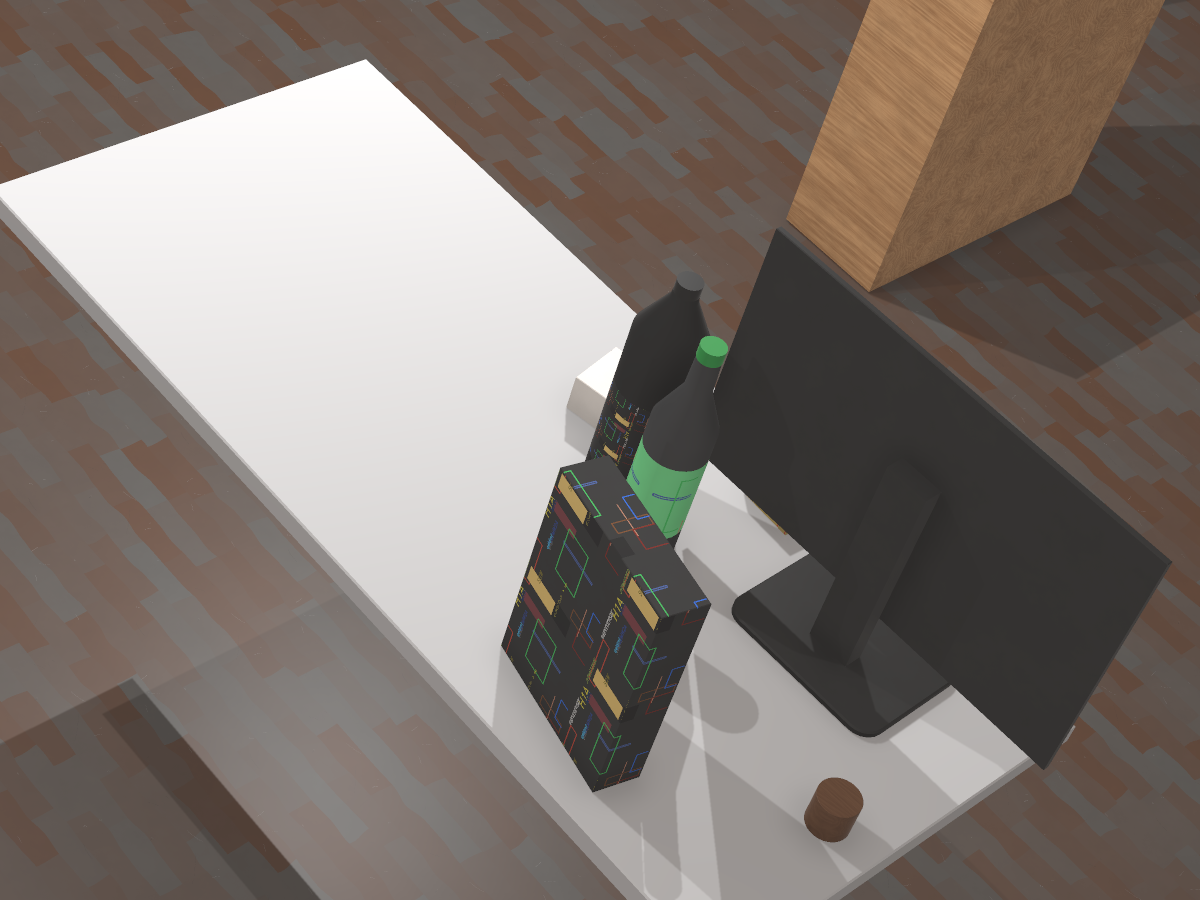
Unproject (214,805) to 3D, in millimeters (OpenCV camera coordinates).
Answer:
(-514, 474, 3354)

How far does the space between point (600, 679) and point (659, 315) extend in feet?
1.367

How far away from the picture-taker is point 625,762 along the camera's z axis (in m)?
2.528

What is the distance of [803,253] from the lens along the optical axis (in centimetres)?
257.0

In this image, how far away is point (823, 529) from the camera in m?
2.709

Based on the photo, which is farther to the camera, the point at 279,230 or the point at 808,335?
the point at 279,230

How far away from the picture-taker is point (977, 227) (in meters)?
4.559

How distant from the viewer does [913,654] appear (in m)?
2.765

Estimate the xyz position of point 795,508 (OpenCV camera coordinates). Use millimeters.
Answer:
(212, 64, 2729)

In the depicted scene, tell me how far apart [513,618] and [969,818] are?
1.270m

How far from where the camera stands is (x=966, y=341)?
4.395 meters

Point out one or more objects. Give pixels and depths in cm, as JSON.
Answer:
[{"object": "cylinder", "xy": [833, 809], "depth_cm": 254.3}, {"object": "bottle", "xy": [679, 443], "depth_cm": 264.5}]

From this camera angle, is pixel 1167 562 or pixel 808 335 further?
pixel 808 335

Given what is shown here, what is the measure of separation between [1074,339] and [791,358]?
1.940 metres

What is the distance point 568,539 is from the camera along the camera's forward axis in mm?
2469

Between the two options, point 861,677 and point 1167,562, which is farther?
point 861,677

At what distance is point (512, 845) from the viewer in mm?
3425

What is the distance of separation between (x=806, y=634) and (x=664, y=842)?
1.110ft
